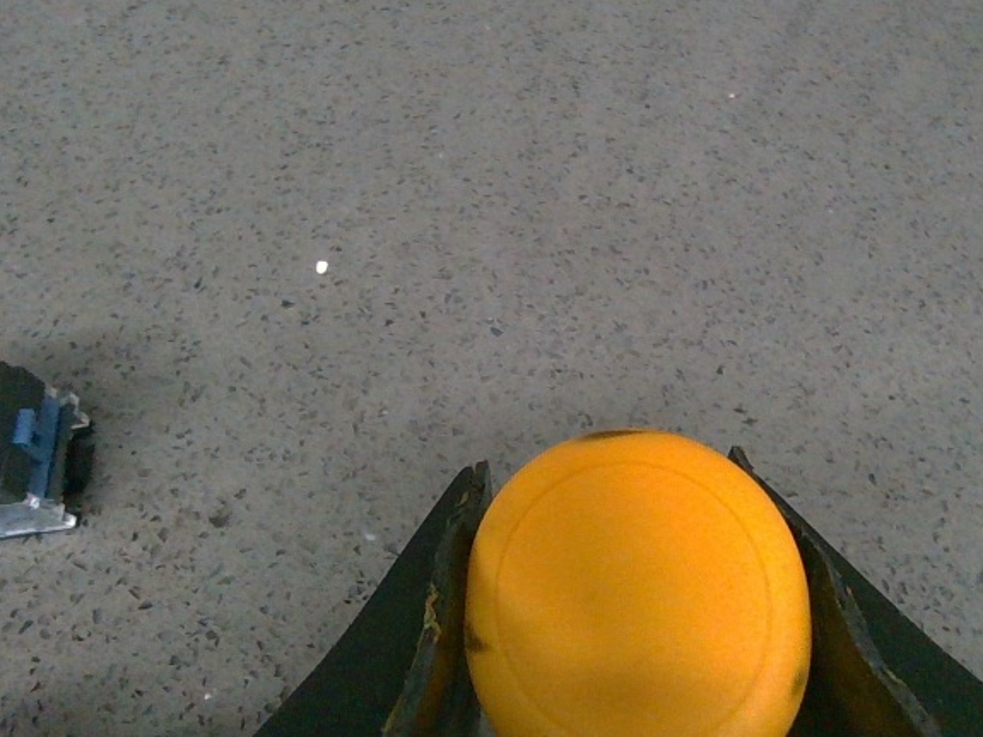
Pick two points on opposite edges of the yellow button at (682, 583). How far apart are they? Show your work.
True span ≈ 3.7 cm
Opposite edges: (467, 583), (807, 583)
Apparent span = 807 - 467 = 340 px
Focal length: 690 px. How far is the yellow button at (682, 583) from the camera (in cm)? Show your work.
Distance from the camera = focal length · true span / apparent span = 690 · 3.7 / 340 = 7.5 cm
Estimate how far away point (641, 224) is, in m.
0.23
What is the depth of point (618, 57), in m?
0.28
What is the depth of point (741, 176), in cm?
25.2
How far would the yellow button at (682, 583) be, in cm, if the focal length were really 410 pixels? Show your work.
Distance from the camera = focal length · true span / apparent span = 410 · 3.7 / 340 = 4.5 cm
